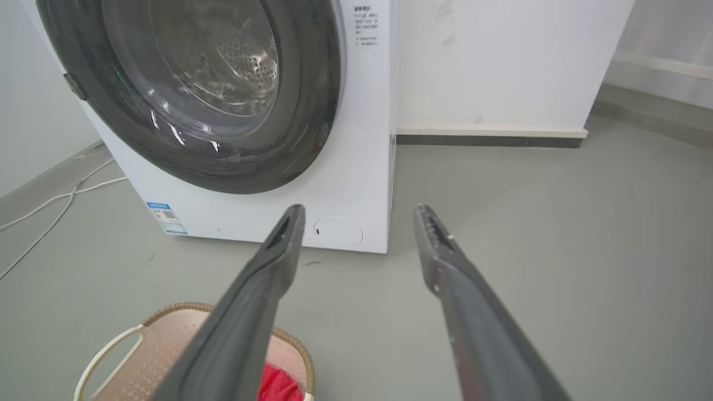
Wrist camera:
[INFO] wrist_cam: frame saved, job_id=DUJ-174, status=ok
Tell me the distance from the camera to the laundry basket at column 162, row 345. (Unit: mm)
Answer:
444 millimetres
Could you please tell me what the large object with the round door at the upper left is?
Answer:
It is a white front-loading washing machine.
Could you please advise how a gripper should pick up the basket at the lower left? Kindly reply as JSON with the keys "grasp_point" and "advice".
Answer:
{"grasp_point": "the white handle or the rim", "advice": "Close the fingers gently, lift slowly and keep it level so the red item inside does not fall out."}
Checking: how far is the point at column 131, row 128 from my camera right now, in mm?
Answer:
501 millimetres
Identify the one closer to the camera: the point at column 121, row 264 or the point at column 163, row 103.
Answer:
the point at column 163, row 103
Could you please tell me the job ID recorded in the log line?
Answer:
The job ID is DUJ-174.
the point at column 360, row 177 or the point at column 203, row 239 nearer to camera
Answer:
the point at column 360, row 177
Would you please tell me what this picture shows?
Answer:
A gripper's two dark fingers reach over a grey floor towards a basket holding something red, with a white front-loading washing machine behind it.
